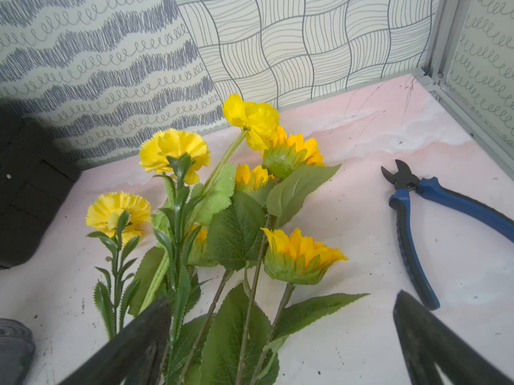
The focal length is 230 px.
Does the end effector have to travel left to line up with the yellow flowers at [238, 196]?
yes

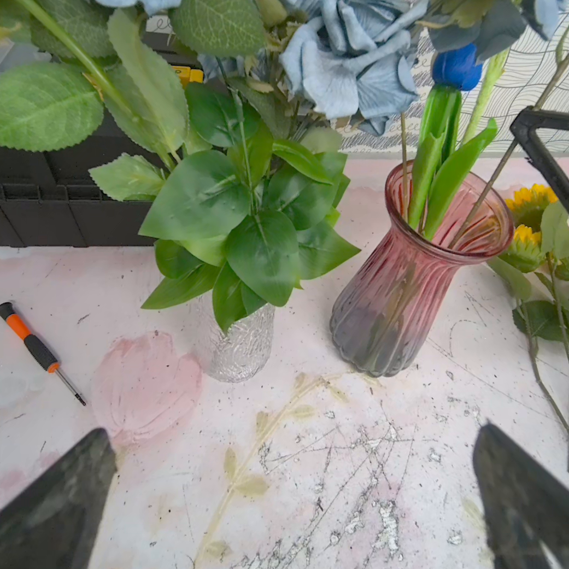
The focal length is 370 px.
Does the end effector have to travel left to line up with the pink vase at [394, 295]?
no

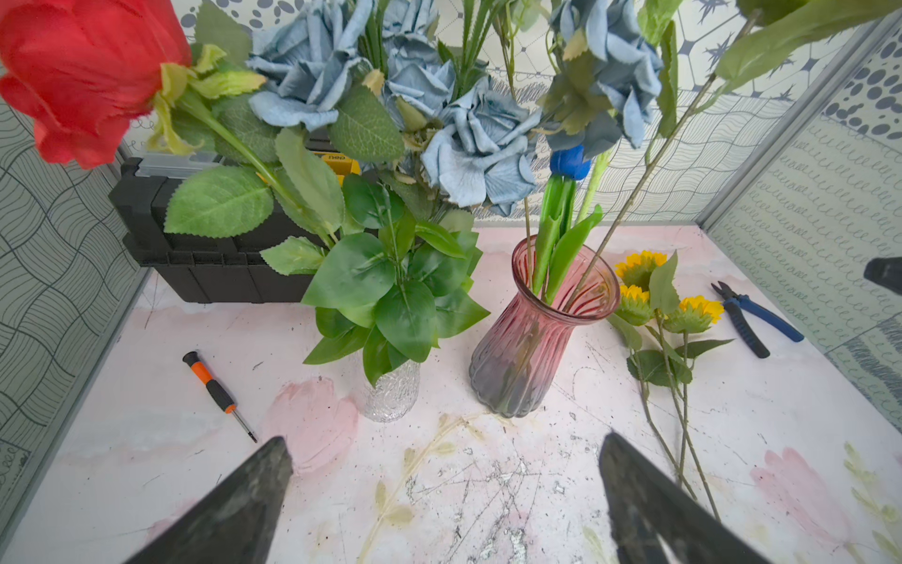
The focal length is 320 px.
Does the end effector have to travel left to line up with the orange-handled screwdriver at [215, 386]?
yes

